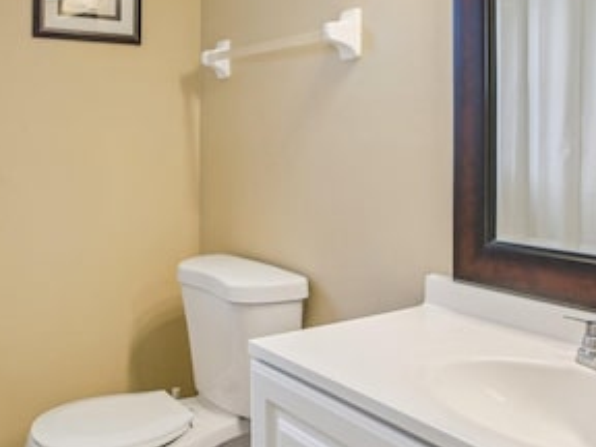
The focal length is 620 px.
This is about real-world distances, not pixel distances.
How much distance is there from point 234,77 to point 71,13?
58 centimetres

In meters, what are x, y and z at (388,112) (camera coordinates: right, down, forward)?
(0.21, -0.27, 1.49)

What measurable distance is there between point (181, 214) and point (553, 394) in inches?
57.5

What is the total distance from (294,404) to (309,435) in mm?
52

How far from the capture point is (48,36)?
73.9 inches

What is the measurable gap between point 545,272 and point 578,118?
288 mm

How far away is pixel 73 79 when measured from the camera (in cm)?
195

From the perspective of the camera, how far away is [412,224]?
1467 millimetres

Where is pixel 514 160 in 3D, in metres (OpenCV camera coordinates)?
(0.42, -0.13, 1.26)

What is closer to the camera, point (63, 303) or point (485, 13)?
point (485, 13)

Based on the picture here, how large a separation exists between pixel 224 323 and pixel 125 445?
1.28 feet

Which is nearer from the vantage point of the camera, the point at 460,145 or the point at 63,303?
the point at 460,145

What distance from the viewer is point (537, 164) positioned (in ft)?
4.03

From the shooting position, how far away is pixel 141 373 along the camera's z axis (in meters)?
2.22

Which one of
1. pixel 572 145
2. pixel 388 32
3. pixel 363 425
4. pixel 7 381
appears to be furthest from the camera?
pixel 7 381

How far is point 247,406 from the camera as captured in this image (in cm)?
177

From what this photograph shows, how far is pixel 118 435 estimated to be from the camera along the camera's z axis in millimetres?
1558

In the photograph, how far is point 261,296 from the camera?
5.52 ft

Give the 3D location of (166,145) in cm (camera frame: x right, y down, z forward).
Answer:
(-47, -28, 217)

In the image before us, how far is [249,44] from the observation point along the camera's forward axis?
1944 millimetres

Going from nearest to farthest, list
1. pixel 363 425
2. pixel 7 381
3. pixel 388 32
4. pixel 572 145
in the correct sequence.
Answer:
1. pixel 363 425
2. pixel 572 145
3. pixel 388 32
4. pixel 7 381

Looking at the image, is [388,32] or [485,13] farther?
[388,32]

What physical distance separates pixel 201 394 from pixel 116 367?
0.45 m
